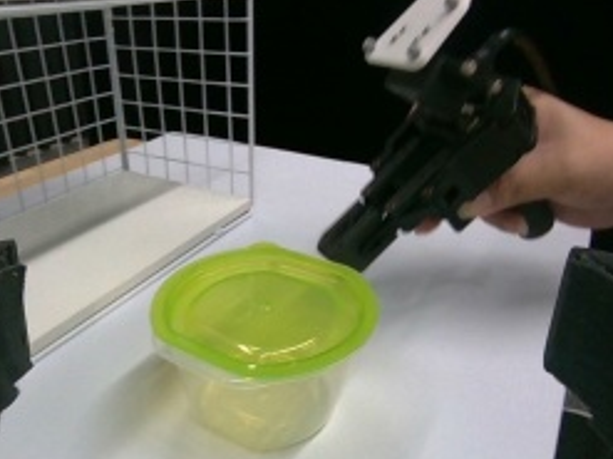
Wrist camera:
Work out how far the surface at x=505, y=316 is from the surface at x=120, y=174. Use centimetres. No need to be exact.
approximately 37 centimetres
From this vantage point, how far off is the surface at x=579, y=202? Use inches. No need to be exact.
approximately 13 inches
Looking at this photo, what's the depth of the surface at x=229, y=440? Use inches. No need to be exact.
approximately 10 inches
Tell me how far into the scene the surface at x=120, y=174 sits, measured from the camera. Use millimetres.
approximately 531 millimetres
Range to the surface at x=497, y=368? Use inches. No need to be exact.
approximately 13 inches
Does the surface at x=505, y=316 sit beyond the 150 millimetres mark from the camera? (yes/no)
yes
